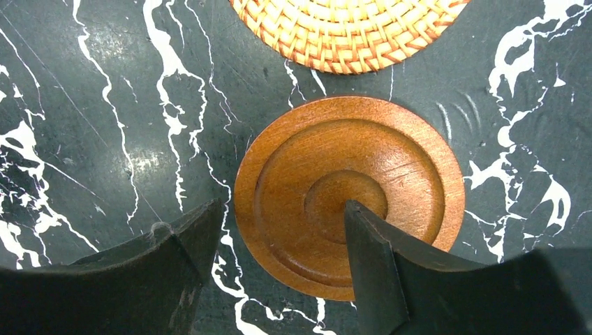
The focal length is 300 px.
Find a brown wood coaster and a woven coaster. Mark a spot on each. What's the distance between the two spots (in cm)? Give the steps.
Brown wood coaster: pixel (350, 148), depth: about 13.7 cm
Woven coaster: pixel (342, 36), depth: about 12.3 cm
Difference across the image: about 4.5 cm
Depth difference = 13.7 - 12.3 = 1.4 cm
Total distance = sqrt(difference across the image^2 + depth difference^2) = sqrt(4.5^2 + 1.4^2) = 4.7 cm
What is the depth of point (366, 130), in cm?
13.3
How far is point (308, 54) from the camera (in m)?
0.126
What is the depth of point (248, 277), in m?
0.180
